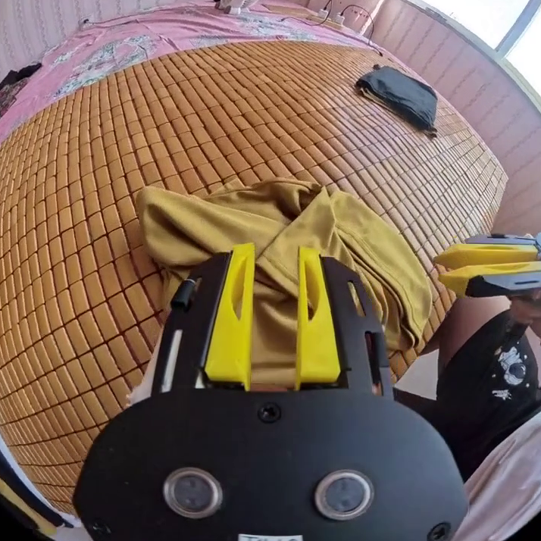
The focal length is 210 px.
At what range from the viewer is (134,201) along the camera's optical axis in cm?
21.3

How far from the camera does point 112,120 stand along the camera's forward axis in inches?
9.33

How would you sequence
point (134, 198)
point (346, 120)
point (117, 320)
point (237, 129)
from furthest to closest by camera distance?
point (346, 120) > point (237, 129) > point (134, 198) > point (117, 320)

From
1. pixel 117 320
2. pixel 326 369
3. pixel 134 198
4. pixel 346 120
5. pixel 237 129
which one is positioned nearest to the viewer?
pixel 326 369

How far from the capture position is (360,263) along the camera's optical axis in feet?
0.738

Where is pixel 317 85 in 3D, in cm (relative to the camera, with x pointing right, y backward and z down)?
(9.9, -33.7, -38.8)

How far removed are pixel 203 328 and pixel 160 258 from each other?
0.134 m

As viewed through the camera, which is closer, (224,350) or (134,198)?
(224,350)

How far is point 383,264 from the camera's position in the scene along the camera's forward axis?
0.757 feet

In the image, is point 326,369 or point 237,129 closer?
point 326,369

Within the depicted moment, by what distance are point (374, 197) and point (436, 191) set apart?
171 mm

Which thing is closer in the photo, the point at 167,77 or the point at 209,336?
the point at 209,336

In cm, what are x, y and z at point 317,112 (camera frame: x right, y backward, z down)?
(8.3, -30.4, -27.5)

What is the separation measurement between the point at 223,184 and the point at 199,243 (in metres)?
0.094

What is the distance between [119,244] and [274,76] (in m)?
0.422

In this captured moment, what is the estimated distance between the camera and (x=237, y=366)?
66 mm

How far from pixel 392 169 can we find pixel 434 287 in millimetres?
204

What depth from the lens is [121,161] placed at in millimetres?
223

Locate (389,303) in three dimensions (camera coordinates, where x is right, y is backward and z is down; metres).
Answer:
(0.133, -0.219, 0.040)

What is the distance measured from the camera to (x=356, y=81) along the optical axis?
374 mm

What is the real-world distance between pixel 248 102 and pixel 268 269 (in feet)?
0.963

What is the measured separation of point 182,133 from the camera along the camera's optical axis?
0.817ft

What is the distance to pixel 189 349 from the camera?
0.228 ft
